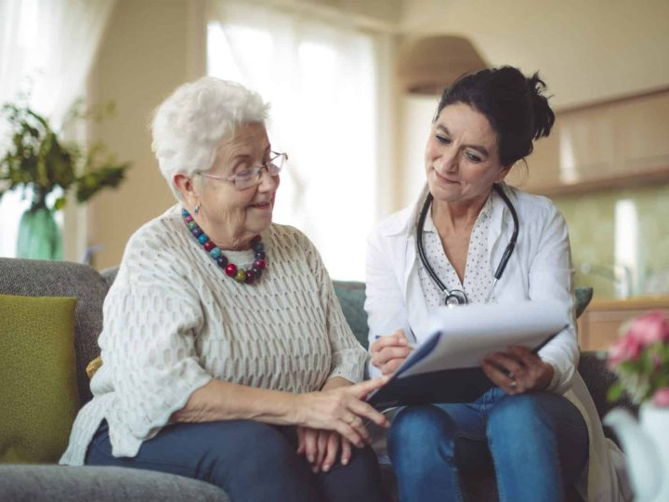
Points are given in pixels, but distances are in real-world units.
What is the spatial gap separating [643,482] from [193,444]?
83 cm

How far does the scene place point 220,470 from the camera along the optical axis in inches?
63.0

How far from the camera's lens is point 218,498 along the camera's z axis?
159 centimetres

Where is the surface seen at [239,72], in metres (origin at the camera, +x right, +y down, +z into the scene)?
(-0.61, -1.14, 5.65)

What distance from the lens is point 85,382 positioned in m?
2.12

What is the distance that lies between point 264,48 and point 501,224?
4.01 m

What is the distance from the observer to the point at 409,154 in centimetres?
666

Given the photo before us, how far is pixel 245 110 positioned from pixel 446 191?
516 millimetres

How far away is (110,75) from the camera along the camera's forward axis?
4962mm

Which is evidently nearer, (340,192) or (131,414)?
(131,414)

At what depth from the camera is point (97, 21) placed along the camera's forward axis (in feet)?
15.6

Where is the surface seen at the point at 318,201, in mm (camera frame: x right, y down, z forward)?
(-110, -337, 6018)

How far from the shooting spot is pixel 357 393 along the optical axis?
1665mm

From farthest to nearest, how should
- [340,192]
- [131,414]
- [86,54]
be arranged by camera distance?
[340,192] > [86,54] > [131,414]

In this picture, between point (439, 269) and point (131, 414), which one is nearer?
point (131, 414)

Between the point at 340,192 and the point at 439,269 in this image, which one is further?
the point at 340,192

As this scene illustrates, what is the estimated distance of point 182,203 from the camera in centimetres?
192

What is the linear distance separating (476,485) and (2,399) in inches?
40.2

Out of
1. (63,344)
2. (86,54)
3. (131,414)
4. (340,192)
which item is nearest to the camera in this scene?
(131,414)

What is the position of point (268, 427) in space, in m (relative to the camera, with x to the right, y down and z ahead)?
(-0.12, 0.32, 1.63)

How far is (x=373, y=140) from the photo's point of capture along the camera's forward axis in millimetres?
6504

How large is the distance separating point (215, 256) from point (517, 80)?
851 mm

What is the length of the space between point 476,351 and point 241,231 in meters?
0.59
